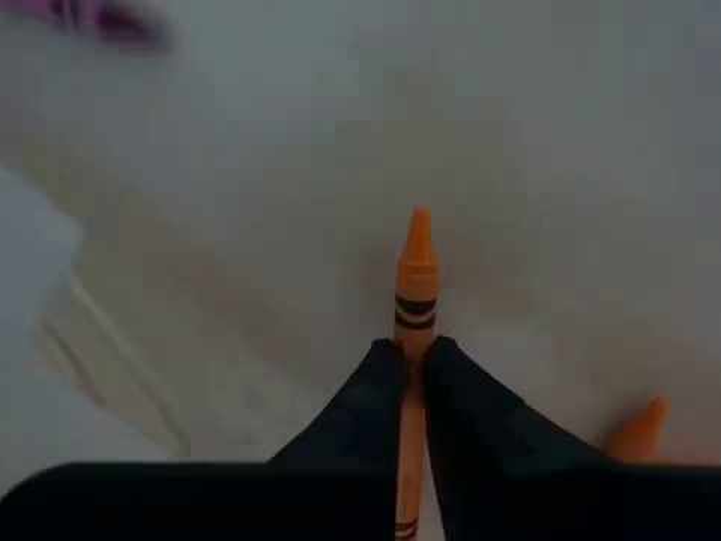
Q: depth of the spot at pixel <72, 196>
[a] 119 mm
[b] 236 mm
[c] 30 mm
[d] 60 mm
A: [a] 119 mm
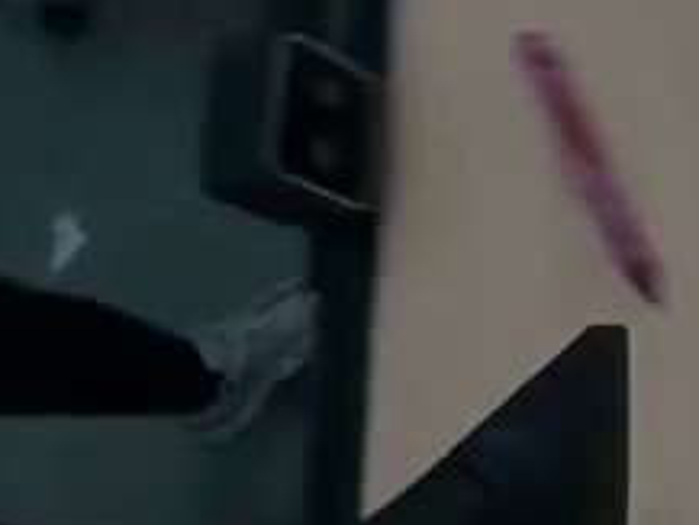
Q: depth of the spot at pixel <507, 417>
[a] 160 mm
[b] 84 mm
A: [b] 84 mm
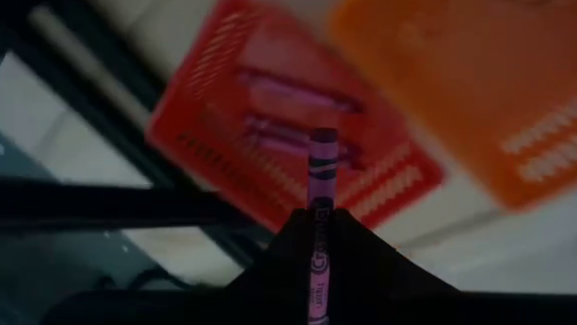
Q: depth of the spot at pixel <335, 180>
[a] 146 mm
[b] 67 mm
[c] 99 mm
[d] 215 mm
A: [c] 99 mm
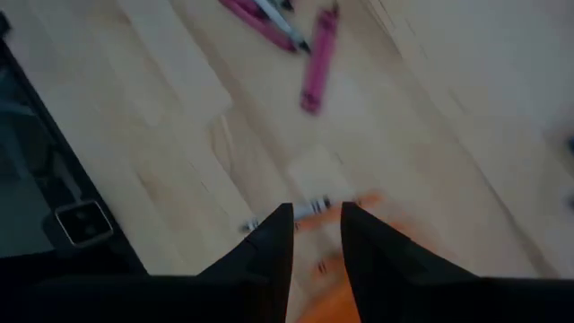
Q: depth of the spot at pixel <405, 29>
[a] 354 mm
[b] 147 mm
[c] 549 mm
[d] 228 mm
A: [d] 228 mm
